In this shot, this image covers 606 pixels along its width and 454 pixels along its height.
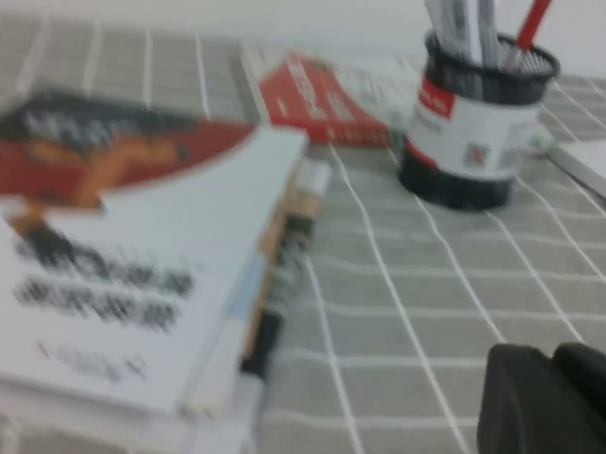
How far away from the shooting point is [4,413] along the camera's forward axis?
0.286 meters

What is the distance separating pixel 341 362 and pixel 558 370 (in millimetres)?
246

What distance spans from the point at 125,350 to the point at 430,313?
17.1cm

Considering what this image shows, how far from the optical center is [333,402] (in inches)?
12.58

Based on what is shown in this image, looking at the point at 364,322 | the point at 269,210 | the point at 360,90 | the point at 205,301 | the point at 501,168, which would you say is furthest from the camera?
the point at 360,90

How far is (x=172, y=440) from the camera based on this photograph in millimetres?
283

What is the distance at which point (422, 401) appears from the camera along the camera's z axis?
32.9 centimetres

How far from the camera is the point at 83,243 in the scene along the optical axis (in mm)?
365

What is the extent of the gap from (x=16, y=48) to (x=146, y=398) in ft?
1.449

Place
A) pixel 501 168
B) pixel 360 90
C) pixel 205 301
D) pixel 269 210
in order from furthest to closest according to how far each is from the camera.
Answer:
pixel 360 90 > pixel 501 168 > pixel 269 210 > pixel 205 301

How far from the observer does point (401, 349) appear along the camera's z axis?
1.175ft

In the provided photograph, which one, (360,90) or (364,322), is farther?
(360,90)

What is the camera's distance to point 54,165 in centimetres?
43.0

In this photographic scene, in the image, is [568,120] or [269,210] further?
[568,120]

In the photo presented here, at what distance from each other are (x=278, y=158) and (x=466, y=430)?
9.00 inches

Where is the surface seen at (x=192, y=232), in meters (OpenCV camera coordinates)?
(-0.061, 0.003, 0.385)

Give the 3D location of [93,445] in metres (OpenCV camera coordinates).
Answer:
(-0.085, 0.089, 0.280)

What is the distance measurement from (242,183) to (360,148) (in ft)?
0.474

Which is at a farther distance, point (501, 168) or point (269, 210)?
point (501, 168)

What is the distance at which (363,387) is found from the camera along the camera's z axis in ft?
1.084

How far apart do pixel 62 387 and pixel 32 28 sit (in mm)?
481

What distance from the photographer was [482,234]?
1.537 ft

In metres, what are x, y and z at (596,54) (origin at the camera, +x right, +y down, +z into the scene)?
(0.327, -0.192, 0.807)
